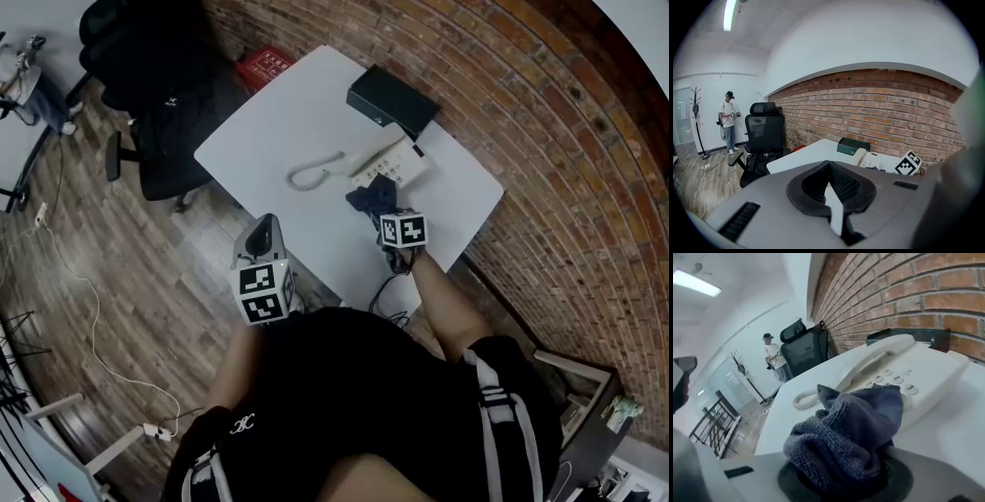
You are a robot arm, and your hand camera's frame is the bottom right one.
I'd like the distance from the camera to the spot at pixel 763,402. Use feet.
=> 10.5 feet
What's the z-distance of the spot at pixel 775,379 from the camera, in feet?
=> 10.0 feet
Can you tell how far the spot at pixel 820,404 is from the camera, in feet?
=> 0.8 feet
